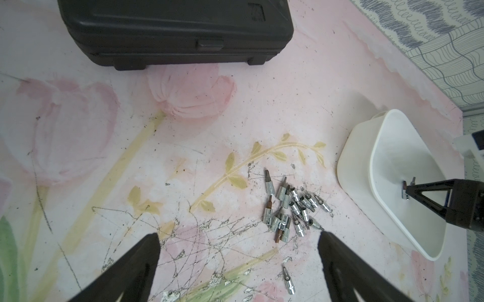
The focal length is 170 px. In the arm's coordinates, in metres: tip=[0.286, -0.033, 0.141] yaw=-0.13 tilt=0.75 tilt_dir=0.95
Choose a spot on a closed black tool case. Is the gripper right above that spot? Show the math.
Closed black tool case: at (175, 31)
Going straight down, the gripper lands at: (199, 209)
Gap right in the image ≈ -0.040 m
Gap up in the image ≈ 0.158 m
Image right, in the arm's axes = (cos(yaw), sin(yaw)) = (cos(-0.13), sin(-0.13)) = (0.992, -0.130)
Image up, in the arm's axes = (-sin(yaw), cos(yaw)) = (0.130, 0.992)
Move = gap right · image right + gap up · image up = -0.040 · (0.992, -0.130) + 0.158 · (0.130, 0.992) = (-0.019, 0.162) m
New position = tip + move = (0.286, -0.033) + (-0.019, 0.162) = (0.267, 0.129) m
Length of the move = √((-0.019)² + 0.162²) = 0.163 m
Lined up (within 0.02 m)? 0.163 ≥ 0.02, so no
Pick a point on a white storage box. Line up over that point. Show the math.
White storage box: at (393, 156)
Going straight down, the gripper lands at: (199, 209)
Gap right in the image ≈ 0.404 m
Gap up in the image ≈ 0.076 m
Image right, in the arm's axes = (cos(yaw), sin(yaw)) = (cos(-0.13), sin(-0.13)) = (0.992, -0.130)
Image up, in the arm's axes = (-sin(yaw), cos(yaw)) = (0.130, 0.992)
Move = gap right · image right + gap up · image up = 0.404 · (0.992, -0.130) + 0.076 · (0.130, 0.992) = (0.411, 0.023) m
New position = tip + move = (0.286, -0.033) + (0.411, 0.023) = (0.697, -0.010) m
Length of the move = √(0.411² + 0.023²) = 0.412 m
Lined up to begin with (within 0.02 m)? 0.412 ≥ 0.02, so no
